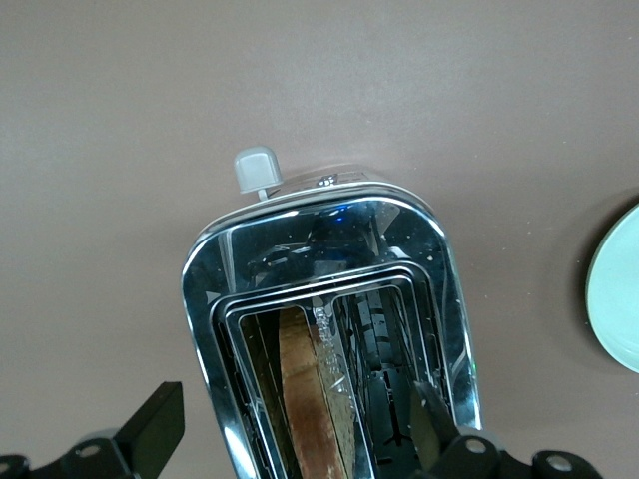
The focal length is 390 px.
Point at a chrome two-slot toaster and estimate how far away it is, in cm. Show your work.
Location: (324, 301)
Edges: (192, 334), (460, 292)
Apparent size = √((460 - 192)² + (334 - 292)²) = 271 px
Actual size ≈ 14.6 cm
Depth = focal length × actual size / apparent size = 390 × 14.6 / 271 = 21.0 cm
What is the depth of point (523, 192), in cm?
36.6
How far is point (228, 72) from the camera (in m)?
0.35
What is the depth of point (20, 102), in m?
0.37
